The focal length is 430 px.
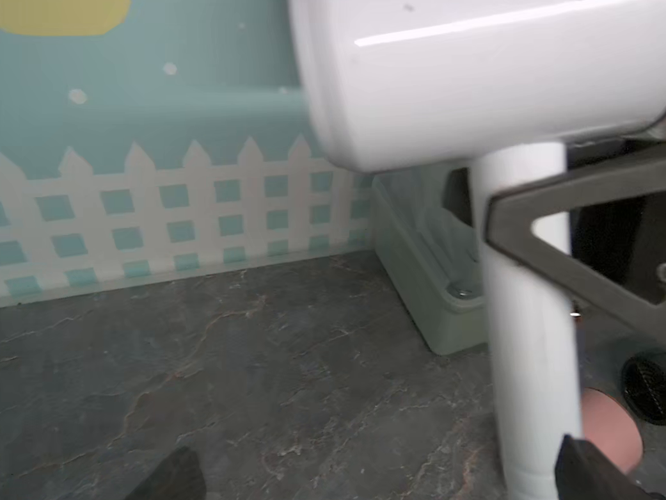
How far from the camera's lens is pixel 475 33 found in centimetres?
10.9

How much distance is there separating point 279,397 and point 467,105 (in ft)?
1.27

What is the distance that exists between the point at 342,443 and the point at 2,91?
438mm

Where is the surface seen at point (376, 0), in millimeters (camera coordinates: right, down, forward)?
(12, -62, 111)

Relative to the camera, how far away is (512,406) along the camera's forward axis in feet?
0.53

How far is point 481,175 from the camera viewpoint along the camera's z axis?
143 mm

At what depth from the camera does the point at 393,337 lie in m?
0.51

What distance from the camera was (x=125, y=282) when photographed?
0.57m

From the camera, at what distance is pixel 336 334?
51.1cm

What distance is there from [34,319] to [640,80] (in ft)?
1.88

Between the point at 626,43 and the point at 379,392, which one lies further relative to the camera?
the point at 379,392

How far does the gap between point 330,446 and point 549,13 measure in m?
0.39

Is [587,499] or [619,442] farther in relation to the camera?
[619,442]

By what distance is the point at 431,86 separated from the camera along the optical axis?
11.6cm

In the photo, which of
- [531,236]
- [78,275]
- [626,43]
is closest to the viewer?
[626,43]

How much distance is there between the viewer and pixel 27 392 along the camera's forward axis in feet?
1.46

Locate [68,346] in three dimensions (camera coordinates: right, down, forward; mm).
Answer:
(-271, 93, 482)

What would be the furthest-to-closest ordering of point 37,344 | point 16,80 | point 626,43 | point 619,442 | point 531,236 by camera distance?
point 37,344 > point 16,80 > point 619,442 > point 531,236 > point 626,43

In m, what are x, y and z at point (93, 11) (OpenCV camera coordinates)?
(-0.210, -0.200, 0.398)

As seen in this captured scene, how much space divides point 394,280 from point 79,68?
39.6 centimetres

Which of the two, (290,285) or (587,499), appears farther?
(290,285)

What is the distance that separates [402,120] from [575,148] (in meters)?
0.07

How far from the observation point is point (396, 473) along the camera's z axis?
1.320ft
